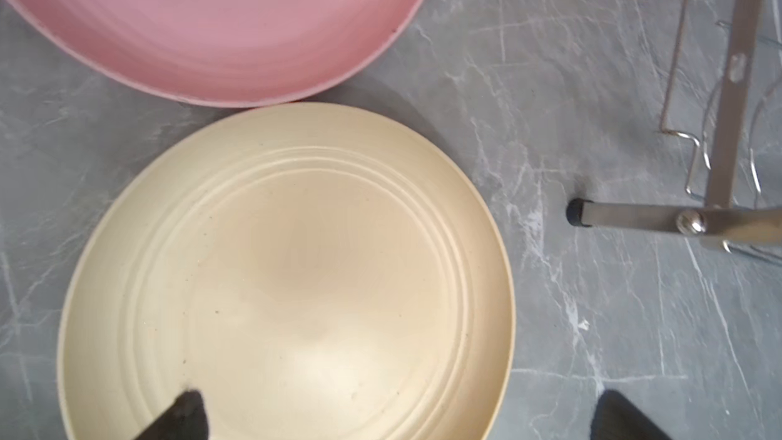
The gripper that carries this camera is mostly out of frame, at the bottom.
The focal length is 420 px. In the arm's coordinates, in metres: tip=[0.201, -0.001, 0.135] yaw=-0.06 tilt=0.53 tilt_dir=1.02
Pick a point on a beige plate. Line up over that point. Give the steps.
Beige plate: pixel (286, 263)
Going straight down, the gripper lands at: (331, 281)
Offset right in the picture ~ -0.023 m
Offset up in the picture ~ 0.010 m
Picture right, in the arm's axes = (cos(yaw), sin(yaw)) = (cos(-0.06), sin(-0.06)) = (0.998, -0.060)
Picture up, in the arm's axes = (-sin(yaw), cos(yaw)) = (0.060, 0.998)
Move = offset right * picture right + offset up * picture up = -0.023 * (0.998, -0.060) + 0.010 * (0.060, 0.998) = (-0.022, 0.011) m
Target = tip + move = (0.201, -0.001) + (-0.022, 0.011) = (0.179, 0.010) m
Length of the move = sqrt((-0.022)**2 + 0.011**2) = 0.025 m
Already lined up (within 0.02 m)? 0.025 >= 0.02, so no
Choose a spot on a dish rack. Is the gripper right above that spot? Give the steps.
Dish rack: pixel (747, 81)
Going straight down, the gripper lands at: (331, 281)
Offset right in the picture ~ 0.167 m
Offset up in the picture ~ 0.089 m
Picture right, in the arm's axes = (cos(yaw), sin(yaw)) = (cos(-0.06), sin(-0.06)) = (0.998, -0.060)
Picture up, in the arm's axes = (-sin(yaw), cos(yaw)) = (0.060, 0.998)
Move = offset right * picture right + offset up * picture up = 0.167 * (0.998, -0.060) + 0.089 * (0.060, 0.998) = (0.172, 0.079) m
Target = tip + move = (0.201, -0.001) + (0.172, 0.079) = (0.373, 0.078) m
Length of the move = sqrt(0.172**2 + 0.079**2) = 0.189 m
Lined up (within 0.02 m)? 0.189 >= 0.02, so no
